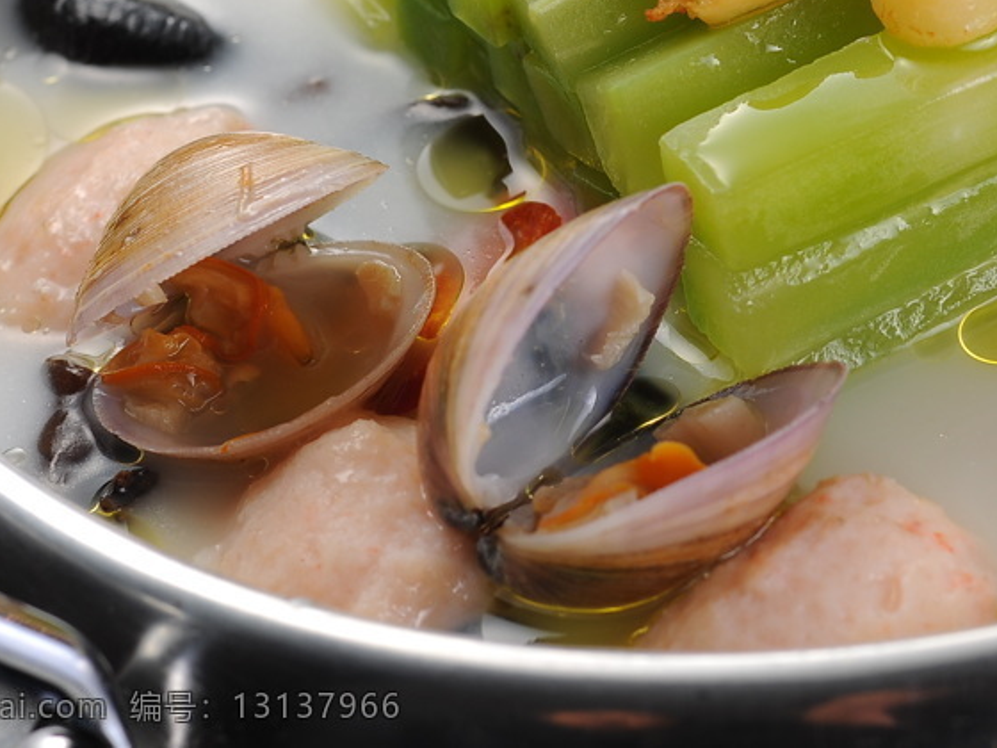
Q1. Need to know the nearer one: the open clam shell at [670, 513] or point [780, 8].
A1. Out of the open clam shell at [670, 513] and point [780, 8], closest to the camera is the open clam shell at [670, 513].

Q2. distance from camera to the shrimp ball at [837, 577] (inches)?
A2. In this image, the depth of the shrimp ball at [837, 577] is roughly 10 in.

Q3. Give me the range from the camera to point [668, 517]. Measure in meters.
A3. Point [668, 517] is at a depth of 0.26 m.

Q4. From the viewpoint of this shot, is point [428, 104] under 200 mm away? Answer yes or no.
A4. No.

